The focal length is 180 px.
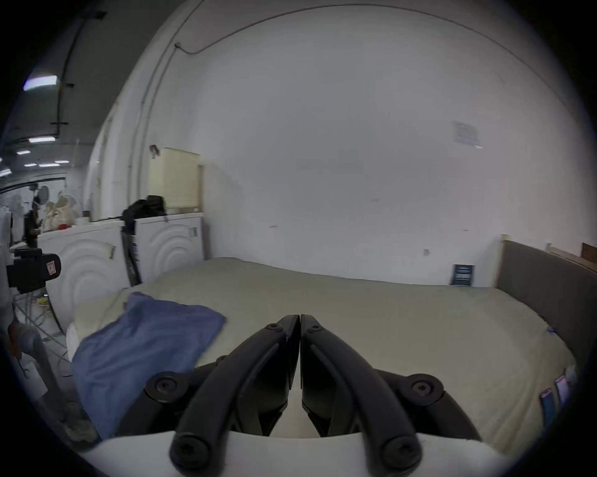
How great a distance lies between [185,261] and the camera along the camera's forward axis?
1.117 metres

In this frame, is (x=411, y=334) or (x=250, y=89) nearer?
(x=411, y=334)

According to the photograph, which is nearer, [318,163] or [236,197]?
[318,163]

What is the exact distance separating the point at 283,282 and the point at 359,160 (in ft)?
2.688

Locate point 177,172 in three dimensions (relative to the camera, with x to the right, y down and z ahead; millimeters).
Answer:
(-903, -494, 1053)

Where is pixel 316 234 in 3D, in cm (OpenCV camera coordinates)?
(10.9, -2.7, 108.6)

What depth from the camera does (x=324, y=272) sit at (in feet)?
3.602

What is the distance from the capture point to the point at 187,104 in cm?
131.7

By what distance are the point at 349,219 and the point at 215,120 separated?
139.6cm

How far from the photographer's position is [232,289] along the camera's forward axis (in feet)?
2.543

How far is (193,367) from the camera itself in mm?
304

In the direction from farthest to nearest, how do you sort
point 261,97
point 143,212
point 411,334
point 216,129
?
1. point 216,129
2. point 261,97
3. point 143,212
4. point 411,334

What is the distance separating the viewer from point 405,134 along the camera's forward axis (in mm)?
812

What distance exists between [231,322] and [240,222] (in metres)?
0.871

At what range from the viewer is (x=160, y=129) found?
1338 mm

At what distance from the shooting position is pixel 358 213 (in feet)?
3.233

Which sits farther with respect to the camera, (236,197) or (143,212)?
(236,197)

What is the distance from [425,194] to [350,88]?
2.711 ft

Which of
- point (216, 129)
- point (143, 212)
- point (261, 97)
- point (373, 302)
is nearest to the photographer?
point (373, 302)

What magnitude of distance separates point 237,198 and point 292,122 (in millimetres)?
672

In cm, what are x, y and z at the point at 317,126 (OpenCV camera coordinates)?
(11.6, -71.3, 97.3)

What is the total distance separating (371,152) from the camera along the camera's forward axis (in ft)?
2.960

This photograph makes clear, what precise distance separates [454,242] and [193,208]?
1.882m
